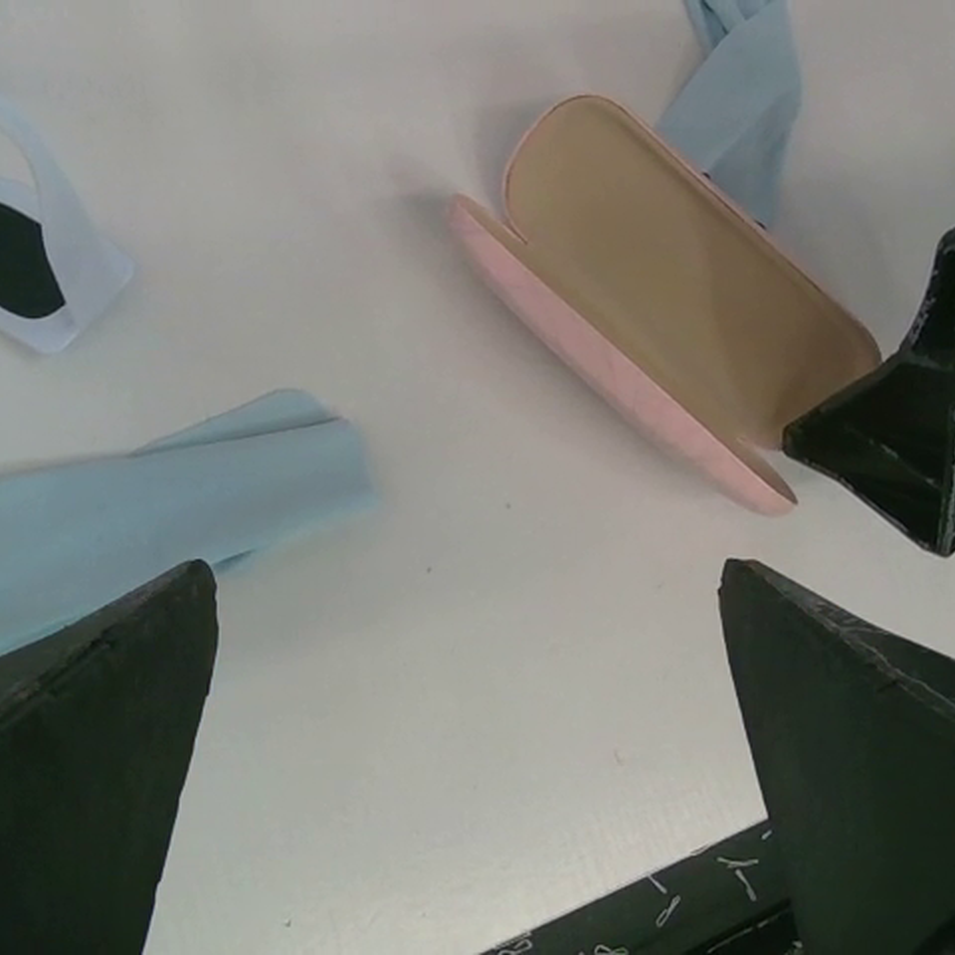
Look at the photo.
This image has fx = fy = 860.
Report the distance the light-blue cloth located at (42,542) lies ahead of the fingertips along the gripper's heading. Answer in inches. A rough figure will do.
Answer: The light-blue cloth located at (42,542): 3 in.
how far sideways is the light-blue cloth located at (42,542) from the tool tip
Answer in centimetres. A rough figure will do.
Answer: Around 13 cm left.
